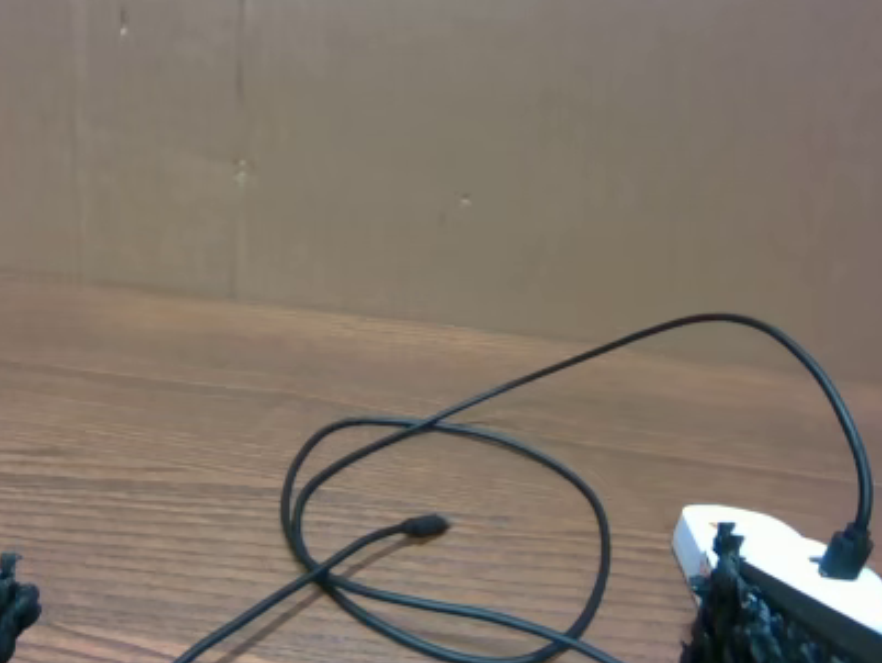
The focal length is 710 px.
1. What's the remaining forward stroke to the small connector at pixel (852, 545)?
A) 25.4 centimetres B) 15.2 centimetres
B) 15.2 centimetres
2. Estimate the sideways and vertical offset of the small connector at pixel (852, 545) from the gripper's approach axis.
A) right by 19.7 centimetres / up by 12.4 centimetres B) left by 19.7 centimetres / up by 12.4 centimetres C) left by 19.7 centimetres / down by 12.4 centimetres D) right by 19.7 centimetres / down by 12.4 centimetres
D) right by 19.7 centimetres / down by 12.4 centimetres
